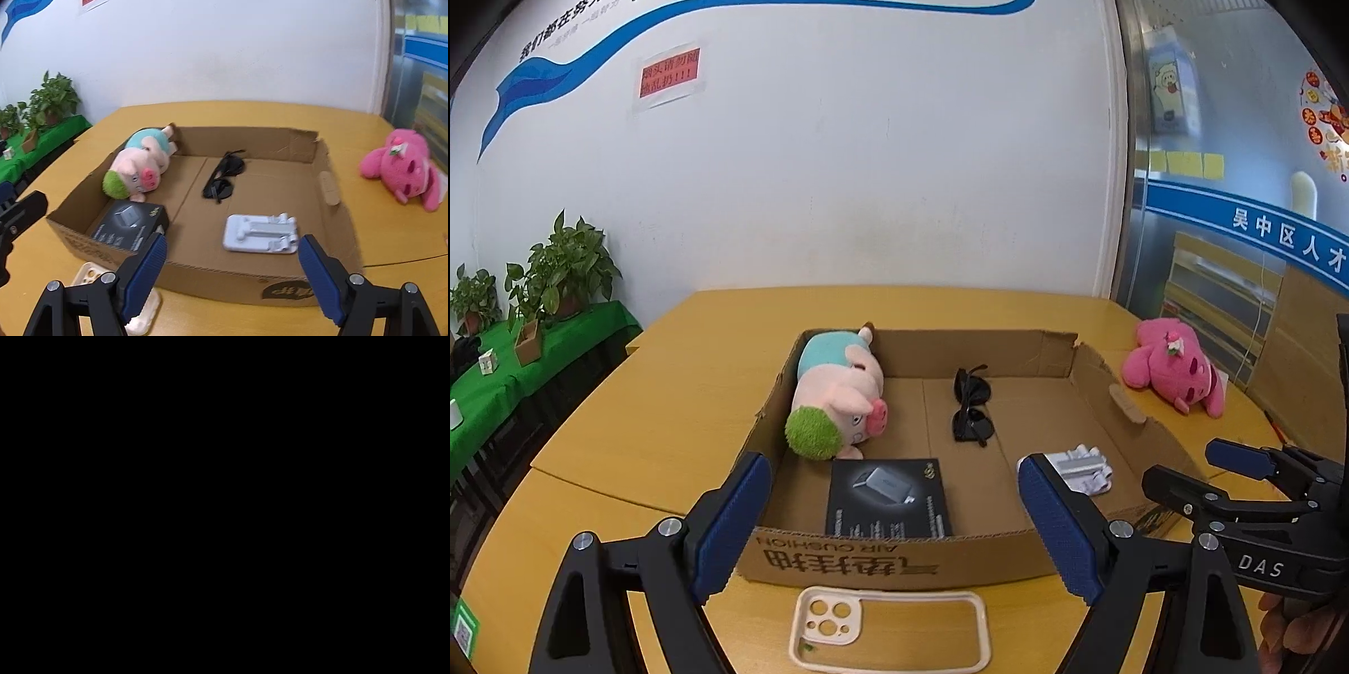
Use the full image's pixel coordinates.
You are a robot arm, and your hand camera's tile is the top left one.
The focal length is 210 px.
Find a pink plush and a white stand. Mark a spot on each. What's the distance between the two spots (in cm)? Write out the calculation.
Pink plush: pixel (400, 167), depth ≈ 32.3 cm
White stand: pixel (261, 233), depth ≈ 28.8 cm
Gap in the image plane ≈ 31.6 cm
Depth gap = 32.3 - 28.8 = 3.5 cm
Total distance = sqrt(gap in the image plane^2 + depth gap^2) = sqrt(31.6^2 + 3.5^2) = 31.8 cm
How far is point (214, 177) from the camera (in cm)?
39.2
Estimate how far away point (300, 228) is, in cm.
31.4
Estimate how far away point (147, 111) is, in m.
0.855
